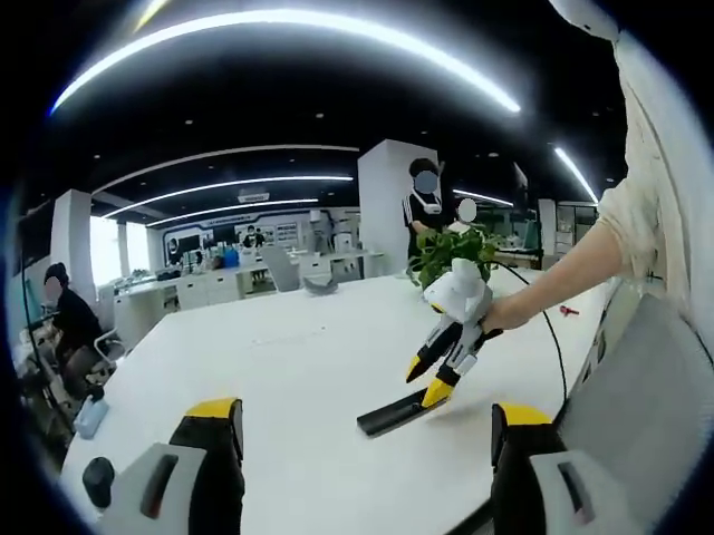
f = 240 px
The picture puts the spot at (233,463) at a depth of 2.3 inches.
Between the broad white counter near (301,368) and the plant near (452,247), the distance is 24.9 inches.
From where the picture was taken, the broad white counter near (301,368) is about 18.2 inches away.
